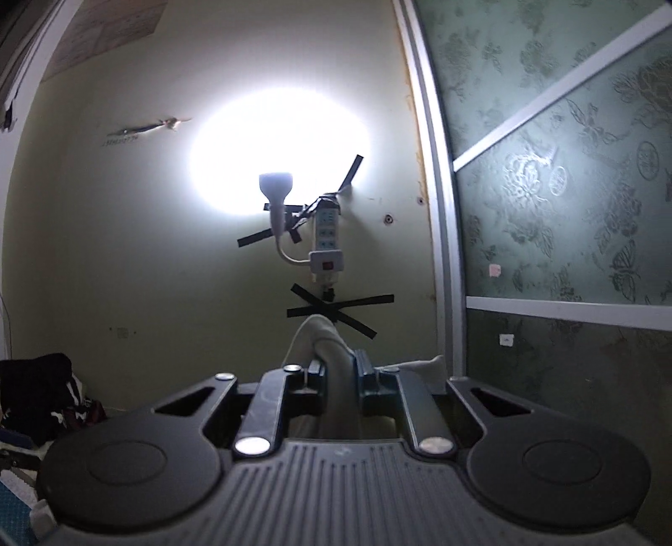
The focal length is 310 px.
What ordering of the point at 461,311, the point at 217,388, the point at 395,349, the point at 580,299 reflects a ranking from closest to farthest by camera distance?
the point at 217,388
the point at 580,299
the point at 461,311
the point at 395,349

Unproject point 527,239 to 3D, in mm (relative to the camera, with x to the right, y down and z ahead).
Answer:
(255, -60, 395)

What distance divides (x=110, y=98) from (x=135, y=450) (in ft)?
3.282

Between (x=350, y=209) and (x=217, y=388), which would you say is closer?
(x=217, y=388)

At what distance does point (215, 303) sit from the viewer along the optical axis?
0.616 meters

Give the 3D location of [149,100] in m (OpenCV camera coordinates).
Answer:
(-0.519, -0.472, 0.596)

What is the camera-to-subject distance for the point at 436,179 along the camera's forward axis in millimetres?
608

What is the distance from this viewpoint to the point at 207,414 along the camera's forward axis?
6.4cm

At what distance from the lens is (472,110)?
0.483 metres

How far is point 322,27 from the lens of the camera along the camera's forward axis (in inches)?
25.00

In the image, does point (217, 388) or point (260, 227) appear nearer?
point (217, 388)

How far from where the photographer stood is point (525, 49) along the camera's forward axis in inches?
12.69

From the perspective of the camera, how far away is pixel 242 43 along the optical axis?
0.616 meters

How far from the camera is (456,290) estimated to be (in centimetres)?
58.6

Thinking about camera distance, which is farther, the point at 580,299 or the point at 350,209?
the point at 350,209

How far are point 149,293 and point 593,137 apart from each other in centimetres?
83.3

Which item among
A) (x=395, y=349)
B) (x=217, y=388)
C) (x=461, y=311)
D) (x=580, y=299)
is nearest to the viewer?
(x=217, y=388)

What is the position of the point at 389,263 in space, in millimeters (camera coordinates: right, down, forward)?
(83, -38, 649)

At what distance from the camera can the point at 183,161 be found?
0.607 m

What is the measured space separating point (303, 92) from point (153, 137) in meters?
0.379

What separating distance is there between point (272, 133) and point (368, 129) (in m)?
0.213

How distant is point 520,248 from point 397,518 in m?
0.454

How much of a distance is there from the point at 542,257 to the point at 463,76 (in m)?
0.387
